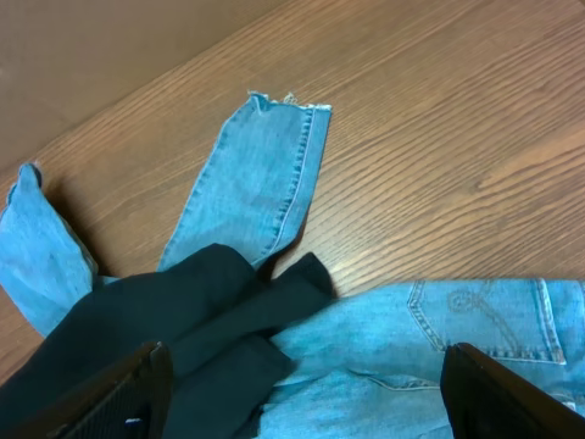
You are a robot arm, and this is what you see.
The additional distance from the camera to the surface at (x=149, y=31), beyond the surface at (x=496, y=306), is 4 inches.
The range from the camera to the surface at (x=117, y=253) is 21 inches.
The distance from the camera to the surface at (x=76, y=104) is 22 inches.
Along the camera's viewing axis, the surface at (x=252, y=348) is 16 inches out.
From the surface at (x=149, y=31) to the surface at (x=117, y=253) it is 11 inches.
Relative to the camera, the surface at (x=272, y=107) sits at a depth of 21 inches.
The surface at (x=76, y=104) and the surface at (x=20, y=118) sit about 3 inches from each other.
The range from the camera to the surface at (x=20, y=118) is 21 inches.
